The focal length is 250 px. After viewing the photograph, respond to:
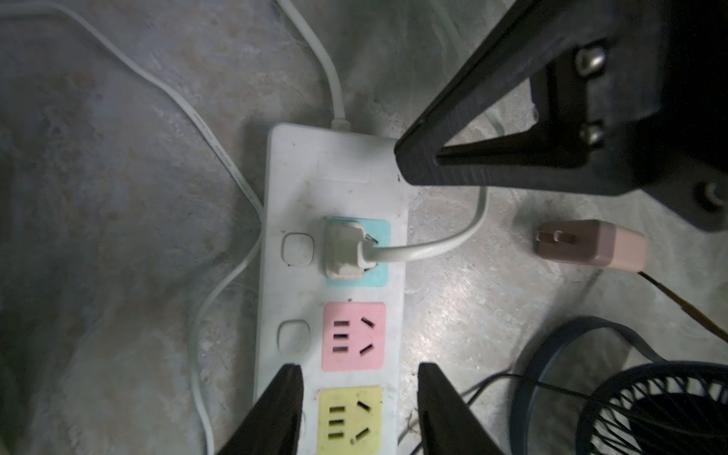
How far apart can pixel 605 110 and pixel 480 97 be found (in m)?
0.035

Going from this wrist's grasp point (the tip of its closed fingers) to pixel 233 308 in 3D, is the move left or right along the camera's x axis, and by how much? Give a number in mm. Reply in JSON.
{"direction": "left", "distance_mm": 74}

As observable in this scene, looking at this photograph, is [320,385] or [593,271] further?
[593,271]

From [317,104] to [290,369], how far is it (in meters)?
0.140

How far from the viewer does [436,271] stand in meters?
0.178

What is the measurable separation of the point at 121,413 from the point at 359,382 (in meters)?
0.128

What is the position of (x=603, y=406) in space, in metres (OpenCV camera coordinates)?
(0.160, 0.108, 0.167)

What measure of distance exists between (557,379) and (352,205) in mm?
208

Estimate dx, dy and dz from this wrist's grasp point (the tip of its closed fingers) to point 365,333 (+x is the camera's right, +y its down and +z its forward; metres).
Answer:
(0.003, 0.001, 0.041)

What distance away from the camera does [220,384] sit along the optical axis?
0.146m

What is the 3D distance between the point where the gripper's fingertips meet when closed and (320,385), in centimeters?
4.8

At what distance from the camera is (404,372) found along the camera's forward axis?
0.171 m

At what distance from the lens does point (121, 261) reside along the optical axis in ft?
0.450

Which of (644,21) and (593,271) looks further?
(593,271)

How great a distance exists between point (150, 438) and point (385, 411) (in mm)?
129

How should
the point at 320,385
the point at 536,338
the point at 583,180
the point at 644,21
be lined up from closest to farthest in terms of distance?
the point at 644,21 → the point at 583,180 → the point at 320,385 → the point at 536,338

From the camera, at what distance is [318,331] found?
13.2 centimetres

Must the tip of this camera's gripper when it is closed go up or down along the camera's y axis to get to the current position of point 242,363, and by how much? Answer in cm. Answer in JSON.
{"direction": "down", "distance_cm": 2.2}

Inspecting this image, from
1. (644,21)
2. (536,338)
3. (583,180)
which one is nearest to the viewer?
(644,21)

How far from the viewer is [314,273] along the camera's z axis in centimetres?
13.2

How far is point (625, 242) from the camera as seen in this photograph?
0.165 meters

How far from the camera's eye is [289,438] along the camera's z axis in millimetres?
79

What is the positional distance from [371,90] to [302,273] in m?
0.120

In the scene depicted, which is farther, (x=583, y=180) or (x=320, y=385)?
(x=320, y=385)

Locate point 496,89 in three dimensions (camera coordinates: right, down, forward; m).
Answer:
(0.045, -0.043, 0.084)

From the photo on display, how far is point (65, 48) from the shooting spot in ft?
0.437

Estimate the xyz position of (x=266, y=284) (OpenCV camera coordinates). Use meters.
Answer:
(-0.047, 0.025, 0.128)
